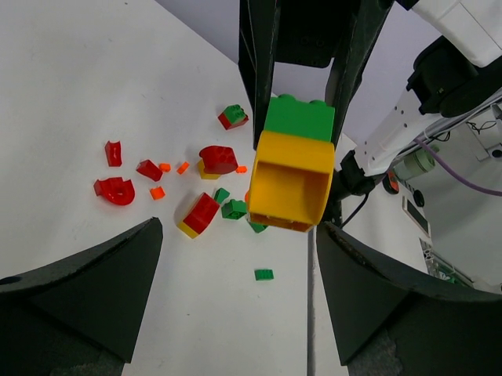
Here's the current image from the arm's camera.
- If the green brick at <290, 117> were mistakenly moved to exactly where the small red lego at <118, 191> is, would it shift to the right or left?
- Left
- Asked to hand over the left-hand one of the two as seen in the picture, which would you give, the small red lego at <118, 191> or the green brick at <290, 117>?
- The small red lego
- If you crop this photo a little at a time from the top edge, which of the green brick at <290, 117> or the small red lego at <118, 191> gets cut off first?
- The green brick
